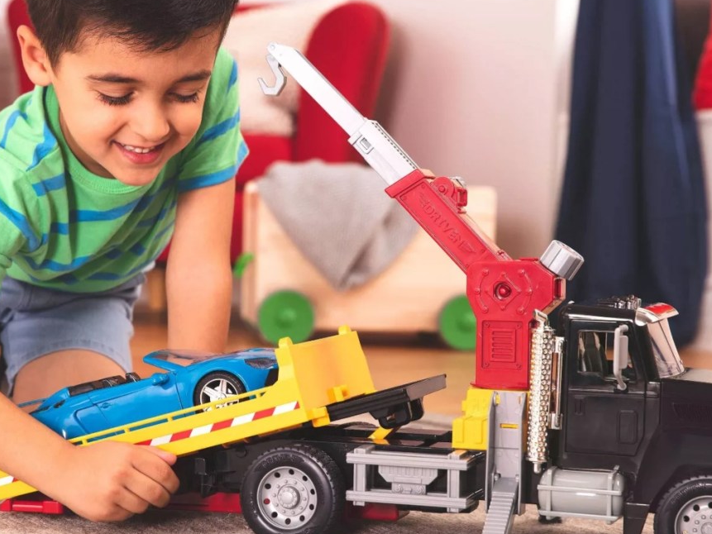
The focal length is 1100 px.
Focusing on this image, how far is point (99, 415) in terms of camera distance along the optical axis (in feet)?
3.09

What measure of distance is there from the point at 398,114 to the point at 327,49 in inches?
12.2

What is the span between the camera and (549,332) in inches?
32.3

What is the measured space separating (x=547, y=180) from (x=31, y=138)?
67.3 inches

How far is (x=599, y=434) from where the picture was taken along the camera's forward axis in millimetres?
823

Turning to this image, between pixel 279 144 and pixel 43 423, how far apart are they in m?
1.74

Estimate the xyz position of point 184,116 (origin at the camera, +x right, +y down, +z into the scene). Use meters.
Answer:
(-0.15, -0.13, 0.96)

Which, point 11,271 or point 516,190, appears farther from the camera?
point 516,190

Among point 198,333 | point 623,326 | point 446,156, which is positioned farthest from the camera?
point 446,156

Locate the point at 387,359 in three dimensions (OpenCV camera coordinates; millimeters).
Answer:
(60, 176, 2098)

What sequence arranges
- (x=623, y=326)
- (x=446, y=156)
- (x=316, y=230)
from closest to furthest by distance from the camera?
1. (x=623, y=326)
2. (x=316, y=230)
3. (x=446, y=156)

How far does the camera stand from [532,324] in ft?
2.71

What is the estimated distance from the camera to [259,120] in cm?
269

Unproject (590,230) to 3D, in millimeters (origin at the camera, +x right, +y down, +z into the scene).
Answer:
(486, -76, 2287)

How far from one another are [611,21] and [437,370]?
0.84m

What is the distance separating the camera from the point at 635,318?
82 cm

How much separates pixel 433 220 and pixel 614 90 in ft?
4.90

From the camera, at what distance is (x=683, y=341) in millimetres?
2368

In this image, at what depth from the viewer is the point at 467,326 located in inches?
90.2

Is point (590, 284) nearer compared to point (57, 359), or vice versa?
point (57, 359)

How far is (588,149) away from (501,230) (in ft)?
1.28

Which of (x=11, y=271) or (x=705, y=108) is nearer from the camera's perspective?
(x=11, y=271)

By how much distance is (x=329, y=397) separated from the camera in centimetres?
89
